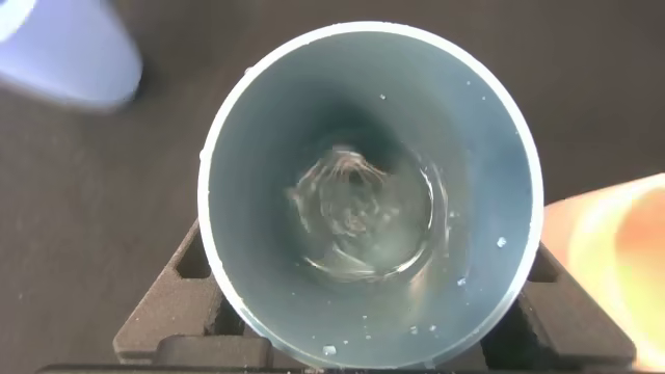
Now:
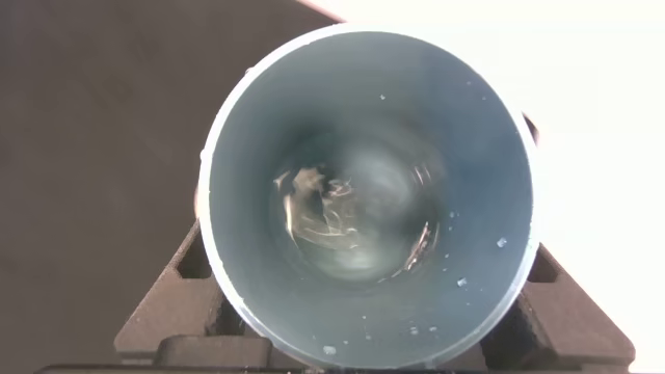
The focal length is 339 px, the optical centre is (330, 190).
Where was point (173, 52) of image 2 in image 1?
[432, 20]
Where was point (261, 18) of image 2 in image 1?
out of view
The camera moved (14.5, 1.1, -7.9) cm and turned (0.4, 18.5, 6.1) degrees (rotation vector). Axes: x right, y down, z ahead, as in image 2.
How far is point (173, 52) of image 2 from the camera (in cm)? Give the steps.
Match in image 1: (432, 20)
Lens distortion: small
With the camera's turn undone = (432, 20) rotated by (-0.4, -18.5, -6.1) degrees = (302, 25)
Disparity in x = 302 − 173 = 129 px
Pixels from centre = 302 − 330 = -28 px
Depth = (focal length × move right − pixels from centre × move ahead) / disparity = (339 × 14.5 − (-28) × (-7.9)) / 129 = (4915.5 − 221.2) / 129 = 4694.3 / 129 = 36.4 cm
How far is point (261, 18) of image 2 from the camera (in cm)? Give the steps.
Match in image 1: out of view, so can't triangulate
Estimated depth ≈ 39.0 cm
